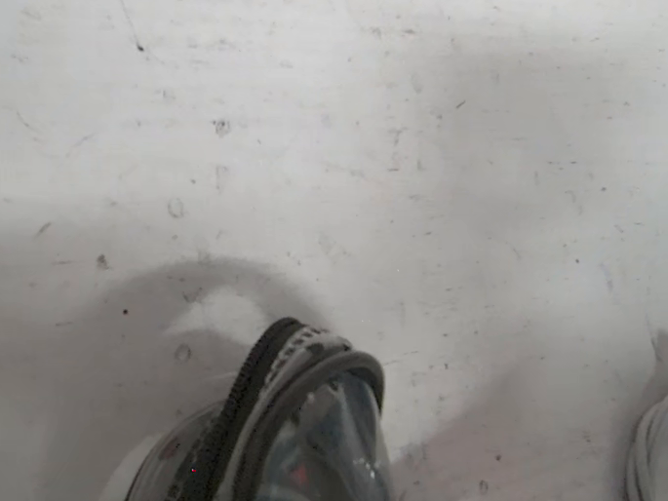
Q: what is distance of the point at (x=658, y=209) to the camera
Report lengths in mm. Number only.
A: 252
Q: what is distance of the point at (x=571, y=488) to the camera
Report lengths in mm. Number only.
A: 205
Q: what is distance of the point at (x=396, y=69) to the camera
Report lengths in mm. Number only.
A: 183
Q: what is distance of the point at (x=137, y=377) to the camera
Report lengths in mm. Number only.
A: 127
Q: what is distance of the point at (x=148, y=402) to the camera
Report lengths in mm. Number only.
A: 128
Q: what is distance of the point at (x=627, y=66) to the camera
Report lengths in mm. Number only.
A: 250
